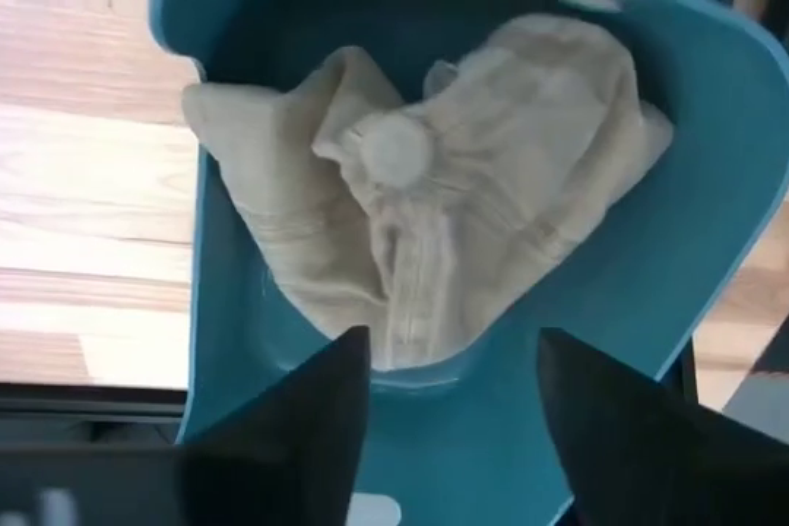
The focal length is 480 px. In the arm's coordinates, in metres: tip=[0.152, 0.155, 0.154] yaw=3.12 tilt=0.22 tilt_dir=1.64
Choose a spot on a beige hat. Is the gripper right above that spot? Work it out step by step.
Beige hat: at (418, 190)
Going straight down, the gripper lands at: (447, 225)
Offset right in the picture ≈ -0.009 m
Offset up in the picture ≈ 0.012 m
Picture right, in the arm's axes = (cos(yaw), sin(yaw)) = (cos(3.12), sin(3.12)) = (-1.000, 0.022)
Picture up, in the arm's axes = (-sin(yaw), cos(yaw)) = (-0.022, -1.000)
Move = offset right × picture right + offset up × picture up = -0.009 × (-1.000, 0.022) + 0.012 × (-0.022, -1.000) = (0.009, -0.012) m
Target = tip + move = (0.152, 0.155) + (0.009, -0.012) = (0.161, 0.143) m
Length of the move = √(0.009² + (-0.012)²) = 0.015 m
Lined up (within 0.02 m)? 0.015 < 0.02, so yes
